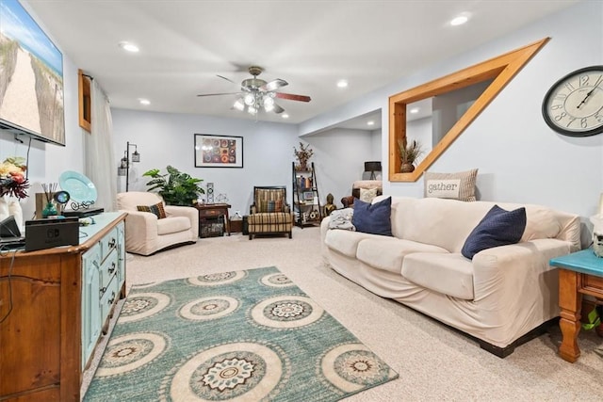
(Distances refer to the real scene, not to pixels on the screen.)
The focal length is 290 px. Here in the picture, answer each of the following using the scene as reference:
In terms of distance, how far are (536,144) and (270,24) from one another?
2572 mm

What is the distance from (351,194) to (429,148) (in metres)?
2.09

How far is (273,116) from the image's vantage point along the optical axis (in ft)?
20.0

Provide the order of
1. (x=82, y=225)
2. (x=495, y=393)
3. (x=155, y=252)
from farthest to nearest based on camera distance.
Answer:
(x=155, y=252), (x=82, y=225), (x=495, y=393)

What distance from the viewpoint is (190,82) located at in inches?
156

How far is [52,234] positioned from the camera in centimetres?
131

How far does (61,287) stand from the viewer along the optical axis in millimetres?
1330

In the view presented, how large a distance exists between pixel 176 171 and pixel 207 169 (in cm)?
71

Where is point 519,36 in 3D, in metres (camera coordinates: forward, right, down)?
(2.65, 2.01, -1.52)

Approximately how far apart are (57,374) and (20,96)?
5.67 ft

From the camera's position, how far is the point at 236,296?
8.93 feet

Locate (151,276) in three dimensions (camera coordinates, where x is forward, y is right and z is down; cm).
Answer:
(331, -173, 87)

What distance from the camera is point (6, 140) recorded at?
73.1 inches

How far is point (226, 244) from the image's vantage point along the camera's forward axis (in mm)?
4977

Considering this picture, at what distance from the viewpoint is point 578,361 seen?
5.65 ft

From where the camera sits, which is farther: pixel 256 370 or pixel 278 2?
pixel 278 2

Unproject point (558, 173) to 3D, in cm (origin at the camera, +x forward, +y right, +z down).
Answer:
(241, 214, -23)

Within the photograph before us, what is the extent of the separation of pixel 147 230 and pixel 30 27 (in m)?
2.64

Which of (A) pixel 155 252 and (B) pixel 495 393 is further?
(A) pixel 155 252

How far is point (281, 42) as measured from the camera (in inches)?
112

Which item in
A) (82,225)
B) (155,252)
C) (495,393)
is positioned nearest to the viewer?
(495,393)

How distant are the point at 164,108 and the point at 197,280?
148 inches
